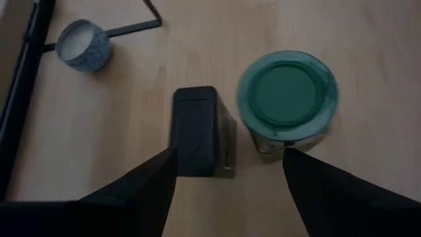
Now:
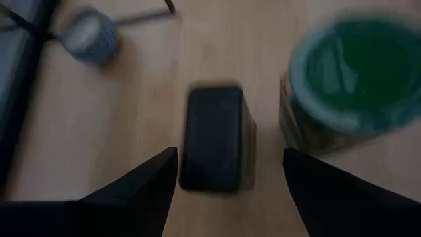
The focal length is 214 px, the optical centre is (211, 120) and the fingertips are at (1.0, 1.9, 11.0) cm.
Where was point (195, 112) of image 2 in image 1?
[178, 110]
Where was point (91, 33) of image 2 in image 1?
[85, 44]
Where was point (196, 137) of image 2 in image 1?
[180, 133]
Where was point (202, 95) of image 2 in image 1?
[183, 94]
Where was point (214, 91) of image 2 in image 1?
[194, 93]
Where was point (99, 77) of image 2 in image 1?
[93, 84]
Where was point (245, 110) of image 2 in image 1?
[221, 107]
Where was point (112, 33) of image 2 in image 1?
[105, 43]
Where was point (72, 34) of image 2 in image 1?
[67, 45]
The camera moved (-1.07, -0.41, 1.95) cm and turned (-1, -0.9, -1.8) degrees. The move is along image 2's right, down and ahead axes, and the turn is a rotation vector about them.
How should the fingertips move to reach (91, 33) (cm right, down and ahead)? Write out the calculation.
In image 1: (85, 44)
Lens distortion: small
With the camera's turn undone = (85, 44) rotated by (1, 0.9, 1.8) degrees = (91, 37)
Parallax in y = 37 - 33 = 4 px, too small to triangulate
Depth by eye ≈ 22.7 cm
Right of the camera ≈ -12.9 cm
Down from the camera ≈ -9.3 cm
Offset = (right, down, depth) - fingertips = (-12.9, -9.3, 22.7) - (1.0, 1.9, 11.0) = (-13.9, -11.2, 11.7) cm
Between the fingers? no
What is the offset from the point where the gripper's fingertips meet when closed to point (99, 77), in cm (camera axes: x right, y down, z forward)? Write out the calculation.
In image 1: (93, 84)
Lens distortion: small
With the camera's turn undone = (93, 84) rotated by (1, 0.9, 1.8) degrees = (98, 77)
Parallax in x = 98 - 99 = -1 px, too small to triangulate
Depth by eye ≈ 25.0 cm
Right of the camera ≈ -13.3 cm
Down from the camera ≈ -5.1 cm
Offset = (right, down, depth) - fingertips = (-13.3, -5.1, 25.0) - (1.0, 1.9, 11.0) = (-14.3, -7.0, 14.0) cm
Between the fingers? no
